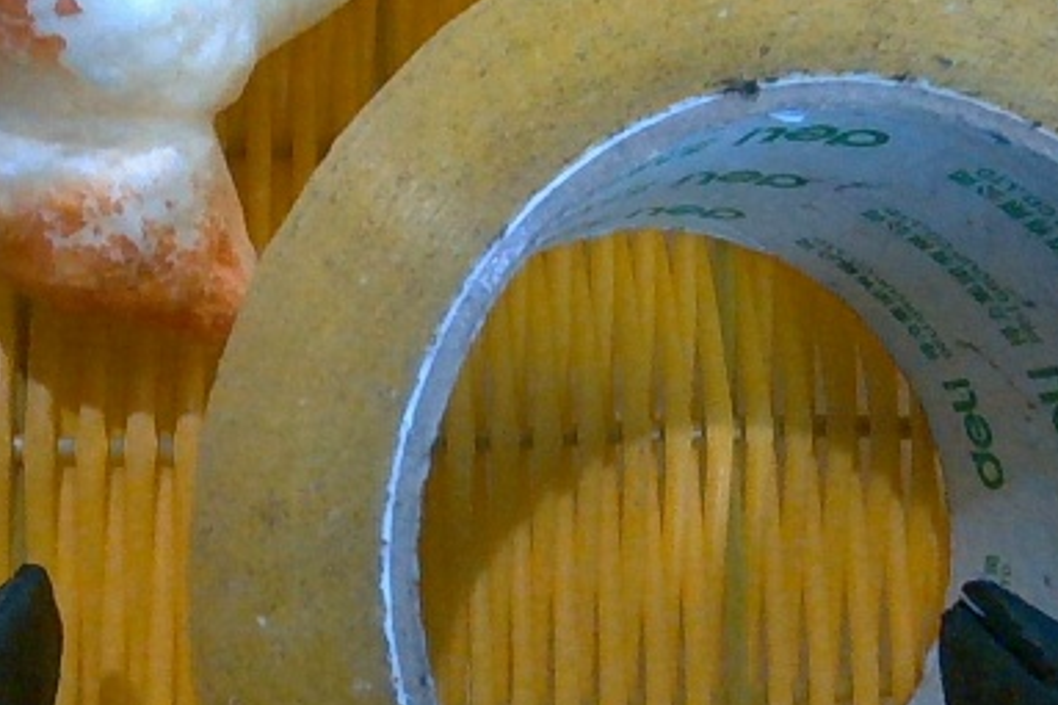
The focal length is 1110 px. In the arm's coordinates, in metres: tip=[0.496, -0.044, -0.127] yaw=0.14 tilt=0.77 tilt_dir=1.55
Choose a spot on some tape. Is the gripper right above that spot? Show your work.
Tape: at (1028, 172)
Going straight down, the gripper lands at: (421, 620)
Gap right in the image ≈ 0.042 m
Gap up in the image ≈ 0.038 m
Image right, in the arm's axes = (cos(yaw), sin(yaw)) = (cos(0.14), sin(0.14)) = (0.990, 0.140)
Image up, in the arm's axes = (-sin(yaw), cos(yaw)) = (-0.140, 0.990)
Move = gap right × image right + gap up × image up = 0.042 × (0.990, 0.140) + 0.038 × (-0.140, 0.990) = (0.036, 0.044) m
Goal = tip + move = (0.496, -0.044) + (0.036, 0.044) = (0.532, 0.000) m
Distance to move = √(0.036² + 0.044²) = 0.057 m
Lined up (within 0.02 m)? 0.057 ≥ 0.02, so no
